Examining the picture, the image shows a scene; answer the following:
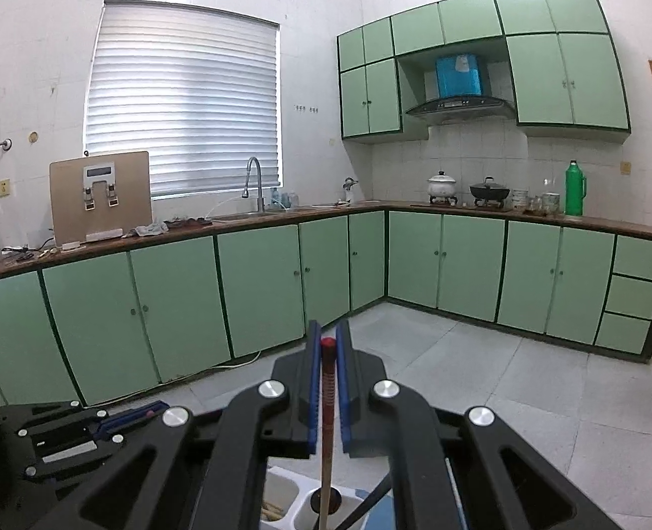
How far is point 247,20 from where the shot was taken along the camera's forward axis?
1.737 meters

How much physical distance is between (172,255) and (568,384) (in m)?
2.054

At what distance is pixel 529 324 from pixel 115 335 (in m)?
2.285

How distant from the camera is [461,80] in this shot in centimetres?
177.7

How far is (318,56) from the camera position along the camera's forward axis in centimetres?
223.1

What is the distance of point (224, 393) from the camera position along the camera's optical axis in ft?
4.425

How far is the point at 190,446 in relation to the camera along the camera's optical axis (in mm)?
62

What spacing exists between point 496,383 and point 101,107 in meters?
2.653

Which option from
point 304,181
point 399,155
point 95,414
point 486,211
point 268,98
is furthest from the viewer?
point 399,155

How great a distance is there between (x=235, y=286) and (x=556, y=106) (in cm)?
211.3

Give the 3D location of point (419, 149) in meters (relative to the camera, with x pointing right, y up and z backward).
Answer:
(0.823, 1.011, -2.486)

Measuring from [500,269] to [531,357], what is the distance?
0.592 m

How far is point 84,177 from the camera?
3.524ft

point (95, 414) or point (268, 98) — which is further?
point (268, 98)

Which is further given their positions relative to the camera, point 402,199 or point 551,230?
point 402,199

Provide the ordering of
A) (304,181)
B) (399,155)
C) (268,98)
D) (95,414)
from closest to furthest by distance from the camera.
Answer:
(95,414)
(268,98)
(304,181)
(399,155)

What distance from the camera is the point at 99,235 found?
3.791 ft

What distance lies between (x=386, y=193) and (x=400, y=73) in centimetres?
115.5

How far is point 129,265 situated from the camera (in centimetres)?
113.8

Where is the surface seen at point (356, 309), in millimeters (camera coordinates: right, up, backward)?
(229, -336, -2309)

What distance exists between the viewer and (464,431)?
0.216 feet

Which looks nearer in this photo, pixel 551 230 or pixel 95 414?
pixel 95 414

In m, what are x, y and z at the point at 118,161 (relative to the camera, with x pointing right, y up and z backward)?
(-1.012, 0.494, -1.188)
